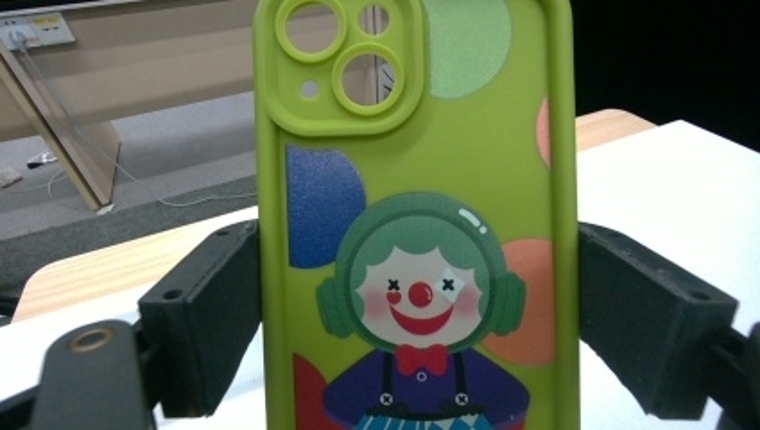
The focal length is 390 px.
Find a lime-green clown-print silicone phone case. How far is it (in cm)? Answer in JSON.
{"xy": [414, 117], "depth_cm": 8.5}
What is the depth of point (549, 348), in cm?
8.5
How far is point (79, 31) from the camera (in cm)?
118.1
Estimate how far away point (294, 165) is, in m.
0.086
